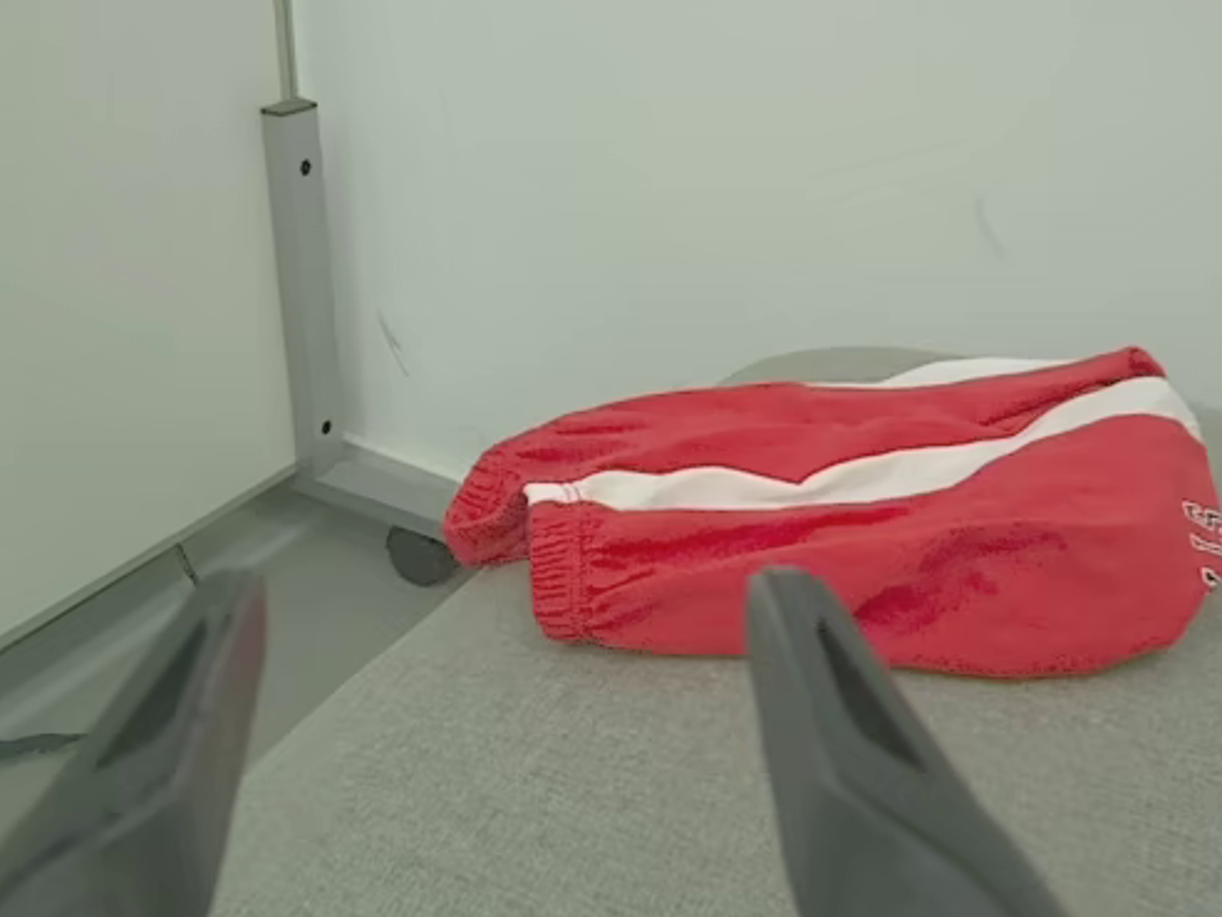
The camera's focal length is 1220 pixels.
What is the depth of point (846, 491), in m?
0.411
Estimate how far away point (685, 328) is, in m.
0.823
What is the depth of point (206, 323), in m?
0.892
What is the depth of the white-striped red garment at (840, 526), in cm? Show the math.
Real size ~ 24.6 cm
Edges: (455, 550), (1217, 504)
Size in the image = sqrt((1217 - 455)**2 + (550 - 504)**2) = 763 px
Distance = focal length * real size / size in the image = 1220 * 24.6 / 763 = 39.3 cm
